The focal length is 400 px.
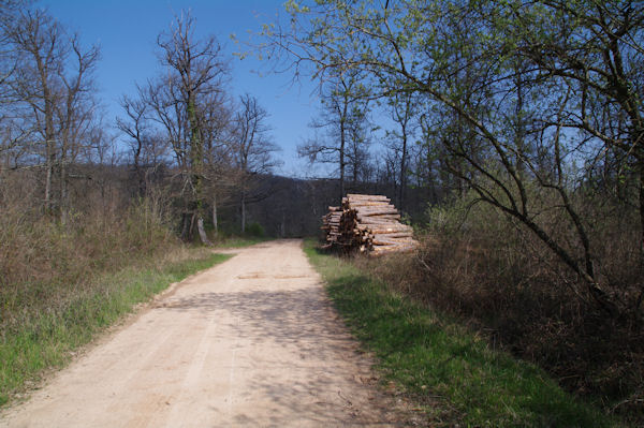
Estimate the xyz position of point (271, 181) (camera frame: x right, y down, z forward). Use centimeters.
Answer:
(-606, -383, 4734)

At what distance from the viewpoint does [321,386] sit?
4.20 metres

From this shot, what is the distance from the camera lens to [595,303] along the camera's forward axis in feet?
18.1

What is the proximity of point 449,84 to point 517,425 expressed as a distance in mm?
4375

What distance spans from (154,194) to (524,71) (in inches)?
530

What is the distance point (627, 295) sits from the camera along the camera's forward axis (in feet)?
17.1

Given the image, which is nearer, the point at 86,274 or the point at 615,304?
the point at 615,304

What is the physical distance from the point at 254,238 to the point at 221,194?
6.69 metres

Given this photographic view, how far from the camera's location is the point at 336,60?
19.3ft

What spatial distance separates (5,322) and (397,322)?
236 inches

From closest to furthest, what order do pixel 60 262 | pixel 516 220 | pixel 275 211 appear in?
pixel 516 220, pixel 60 262, pixel 275 211

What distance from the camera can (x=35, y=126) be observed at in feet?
28.5

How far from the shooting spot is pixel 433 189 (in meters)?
7.09

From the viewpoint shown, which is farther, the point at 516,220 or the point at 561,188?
the point at 516,220

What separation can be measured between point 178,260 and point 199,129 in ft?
48.6

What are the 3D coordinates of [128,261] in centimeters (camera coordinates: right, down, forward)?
(-597, 145, 1227)

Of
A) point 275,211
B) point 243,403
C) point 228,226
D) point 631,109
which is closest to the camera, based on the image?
point 243,403

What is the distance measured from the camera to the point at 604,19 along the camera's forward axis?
504cm

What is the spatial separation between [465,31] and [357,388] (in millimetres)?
5047

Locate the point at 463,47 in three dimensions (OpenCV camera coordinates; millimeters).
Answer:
(1978, -2332, 5582)

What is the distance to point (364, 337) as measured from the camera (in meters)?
5.94

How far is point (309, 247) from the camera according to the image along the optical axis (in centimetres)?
2600

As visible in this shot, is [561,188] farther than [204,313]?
No
